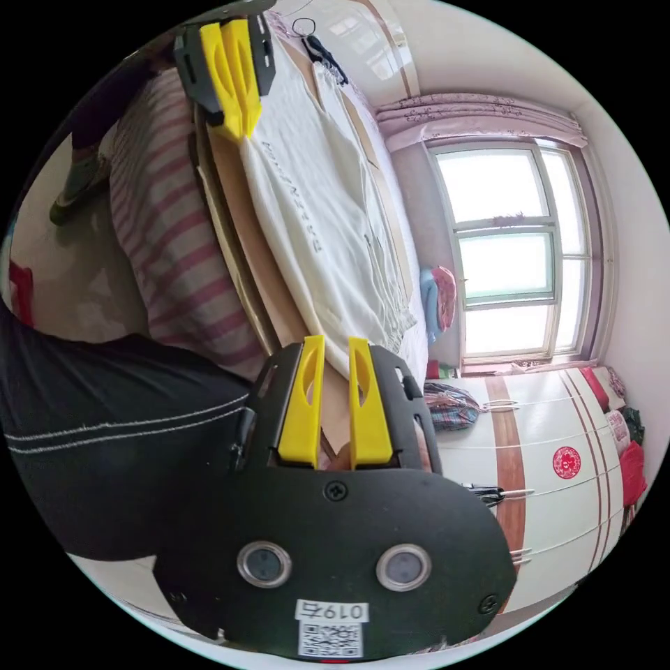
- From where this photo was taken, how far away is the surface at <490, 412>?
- Approximately 2.13 metres.
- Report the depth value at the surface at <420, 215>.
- Approximately 2.36 metres.
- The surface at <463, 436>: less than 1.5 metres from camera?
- Nope.
